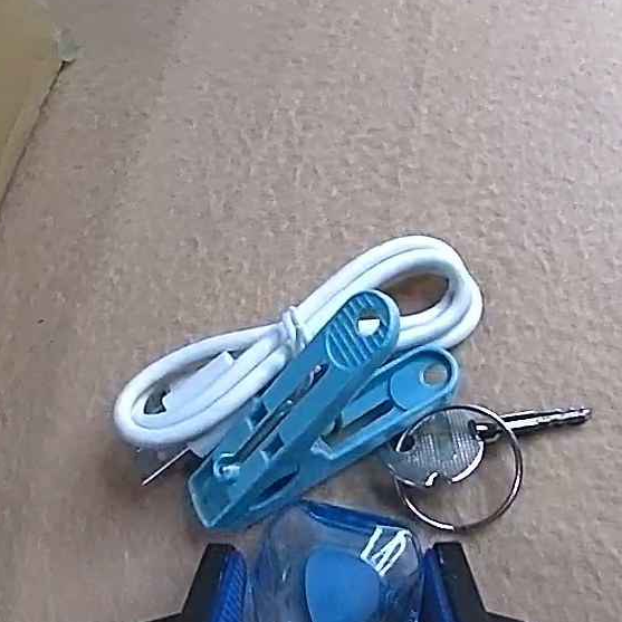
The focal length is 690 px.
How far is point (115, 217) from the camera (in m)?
0.157
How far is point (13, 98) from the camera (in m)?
0.151
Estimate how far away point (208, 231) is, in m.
0.153
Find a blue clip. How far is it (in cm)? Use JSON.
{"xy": [342, 394], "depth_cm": 11.6}
